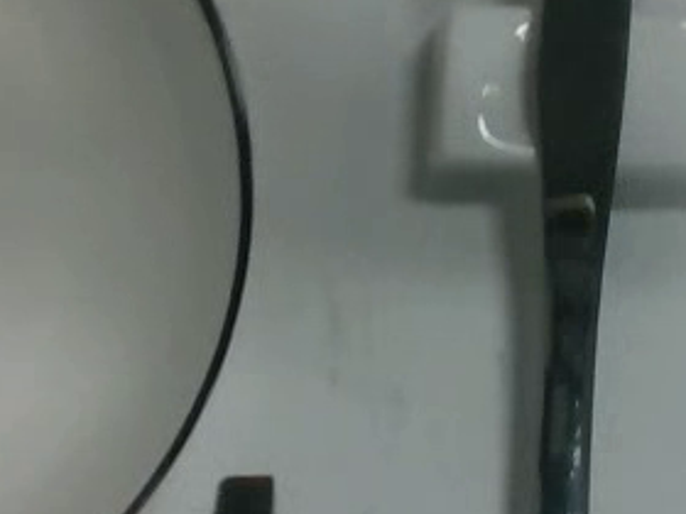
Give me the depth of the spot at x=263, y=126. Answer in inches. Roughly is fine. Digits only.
12

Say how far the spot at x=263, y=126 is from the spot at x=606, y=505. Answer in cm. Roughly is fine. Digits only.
10

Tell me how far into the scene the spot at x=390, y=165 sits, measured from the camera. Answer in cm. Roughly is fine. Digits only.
30

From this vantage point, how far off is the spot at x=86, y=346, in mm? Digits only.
290

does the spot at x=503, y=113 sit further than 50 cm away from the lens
No

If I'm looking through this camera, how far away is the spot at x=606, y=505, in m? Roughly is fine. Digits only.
0.29

